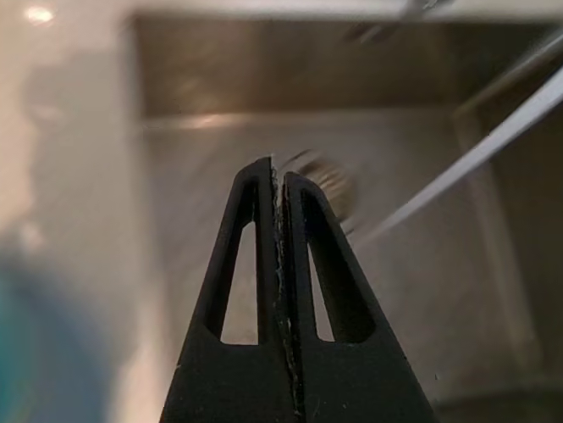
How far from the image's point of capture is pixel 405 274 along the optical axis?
71.9 cm

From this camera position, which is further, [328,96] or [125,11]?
[328,96]

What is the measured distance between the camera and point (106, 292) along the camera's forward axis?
372 mm

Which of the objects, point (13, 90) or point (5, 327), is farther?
point (13, 90)

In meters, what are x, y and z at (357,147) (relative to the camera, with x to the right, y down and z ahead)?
(0.097, -0.085, 0.737)

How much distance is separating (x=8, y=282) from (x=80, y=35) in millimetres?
200

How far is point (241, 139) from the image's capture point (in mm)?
681

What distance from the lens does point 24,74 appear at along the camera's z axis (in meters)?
0.391

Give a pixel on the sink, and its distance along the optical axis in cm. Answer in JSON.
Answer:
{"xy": [438, 299], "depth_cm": 72.6}

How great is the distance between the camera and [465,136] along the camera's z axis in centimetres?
79.9

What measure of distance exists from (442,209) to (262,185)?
0.673 m

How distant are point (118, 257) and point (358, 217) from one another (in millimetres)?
393

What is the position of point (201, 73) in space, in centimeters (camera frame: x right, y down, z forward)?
(-8.4, -14.4, 56.8)

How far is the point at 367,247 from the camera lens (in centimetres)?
70.9

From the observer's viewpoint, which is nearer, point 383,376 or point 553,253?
point 383,376

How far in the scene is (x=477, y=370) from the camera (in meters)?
0.717

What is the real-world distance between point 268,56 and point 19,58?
257mm

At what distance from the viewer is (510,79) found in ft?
2.406
